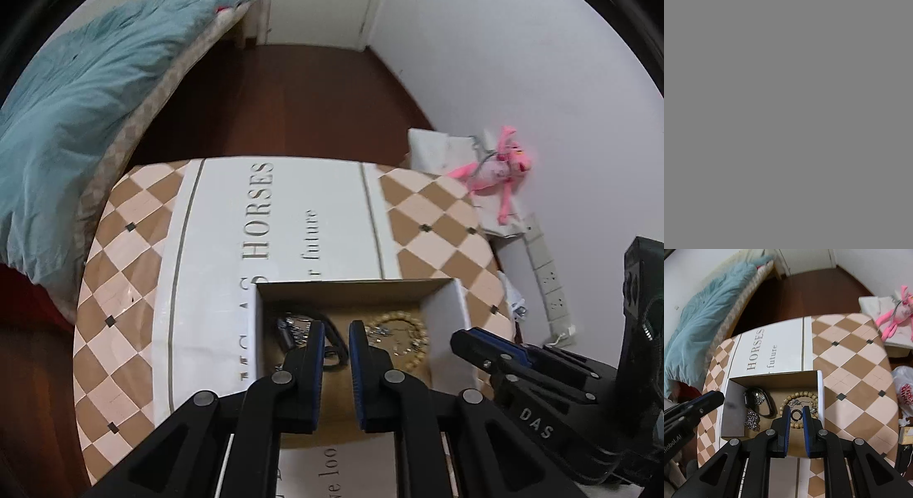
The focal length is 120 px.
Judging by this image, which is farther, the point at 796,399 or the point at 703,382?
the point at 703,382

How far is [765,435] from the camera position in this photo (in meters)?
0.074

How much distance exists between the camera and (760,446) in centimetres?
6.3

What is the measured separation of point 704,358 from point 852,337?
55.8 centimetres

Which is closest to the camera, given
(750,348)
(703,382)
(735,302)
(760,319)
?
(750,348)

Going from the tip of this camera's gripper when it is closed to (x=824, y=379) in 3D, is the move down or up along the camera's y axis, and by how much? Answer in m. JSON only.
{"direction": "up", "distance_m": 0.031}

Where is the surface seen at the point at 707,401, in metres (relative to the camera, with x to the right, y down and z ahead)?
(-0.095, 0.030, 0.111)

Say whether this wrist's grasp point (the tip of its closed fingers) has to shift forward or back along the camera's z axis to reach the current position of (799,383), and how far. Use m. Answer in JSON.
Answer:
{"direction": "forward", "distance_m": 0.082}

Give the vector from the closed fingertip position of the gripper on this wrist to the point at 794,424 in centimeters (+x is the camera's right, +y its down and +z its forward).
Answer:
(0.0, 5.0, 7.4)

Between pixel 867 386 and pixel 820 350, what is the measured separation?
0.126 m

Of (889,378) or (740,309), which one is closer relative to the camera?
(889,378)

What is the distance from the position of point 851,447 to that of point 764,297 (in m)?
1.825

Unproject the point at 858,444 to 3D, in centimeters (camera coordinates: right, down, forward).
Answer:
(4.6, 4.7, 5.8)

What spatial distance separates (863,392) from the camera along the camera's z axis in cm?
18.5

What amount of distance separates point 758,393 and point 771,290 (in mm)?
1848

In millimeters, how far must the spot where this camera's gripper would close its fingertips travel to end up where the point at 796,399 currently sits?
98

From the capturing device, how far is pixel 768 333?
33.7 centimetres

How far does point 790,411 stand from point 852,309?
1115mm

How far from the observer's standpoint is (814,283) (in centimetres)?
124.0

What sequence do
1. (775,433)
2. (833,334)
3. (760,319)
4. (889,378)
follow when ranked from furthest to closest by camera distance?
1. (760,319)
2. (833,334)
3. (889,378)
4. (775,433)

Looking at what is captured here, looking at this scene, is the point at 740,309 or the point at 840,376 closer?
the point at 840,376

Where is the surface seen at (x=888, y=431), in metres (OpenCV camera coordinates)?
(0.180, 0.102, 0.135)

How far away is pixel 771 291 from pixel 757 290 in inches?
18.07

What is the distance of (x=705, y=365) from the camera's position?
1.441 ft

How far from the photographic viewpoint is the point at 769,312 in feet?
3.899

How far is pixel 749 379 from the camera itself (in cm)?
21.0

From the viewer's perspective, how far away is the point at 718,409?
0.292 meters
